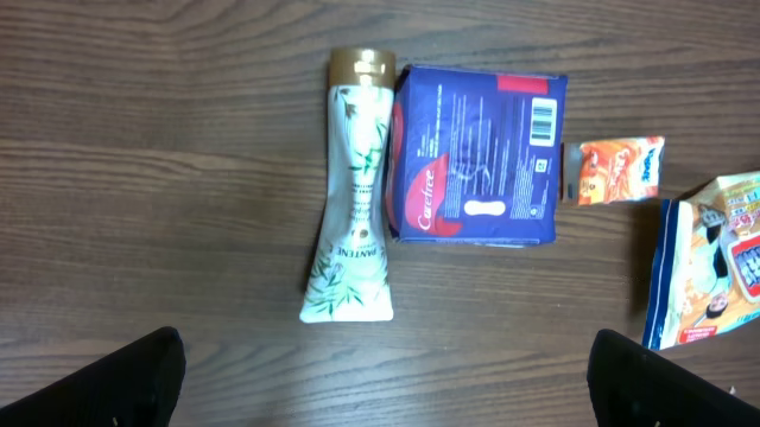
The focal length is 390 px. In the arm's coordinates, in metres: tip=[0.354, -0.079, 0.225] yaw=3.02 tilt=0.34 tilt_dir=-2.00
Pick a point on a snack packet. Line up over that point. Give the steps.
Snack packet: pixel (705, 268)
Going straight down, the gripper lands at: (352, 227)
Error right in the picture ≈ 0.301 m
Error up in the picture ≈ -0.041 m
Picture right, in the arm's axes = (cos(yaw), sin(yaw)) = (cos(3.02), sin(3.02)) = (-0.993, 0.121)
Picture up, in the arm's axes = (-sin(yaw), cos(yaw)) = (-0.121, -0.993)
Move = error right × picture right + error up × picture up = 0.301 × (-0.993, 0.121) + (-0.041) × (-0.121, -0.993) = (-0.294, 0.077) m
New position = tip + move = (0.354, -0.079) + (-0.294, 0.077) = (0.060, -0.002) m
Distance to move = √((-0.294)² + 0.077²) = 0.304 m
Lined up to begin with (within 0.02 m)? 0.304 ≥ 0.02, so no
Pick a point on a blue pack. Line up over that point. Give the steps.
Blue pack: pixel (473, 165)
Going straight down, the gripper lands at: (352, 227)
Error right in the picture ≈ 0.083 m
Error up in the picture ≈ 0.045 m
Picture right, in the arm's axes = (cos(yaw), sin(yaw)) = (cos(3.02), sin(3.02)) = (-0.993, 0.121)
Picture up, in the arm's axes = (-sin(yaw), cos(yaw)) = (-0.121, -0.993)
Move = error right × picture right + error up × picture up = 0.083 × (-0.993, 0.121) + 0.045 × (-0.121, -0.993) = (-0.088, -0.035) m
New position = tip + move = (0.354, -0.079) + (-0.088, -0.035) = (0.266, -0.114) m
Distance to move = √((-0.088)² + (-0.035)²) = 0.095 m
Lined up to begin with (within 0.02 m)? 0.095 ≥ 0.02, so no
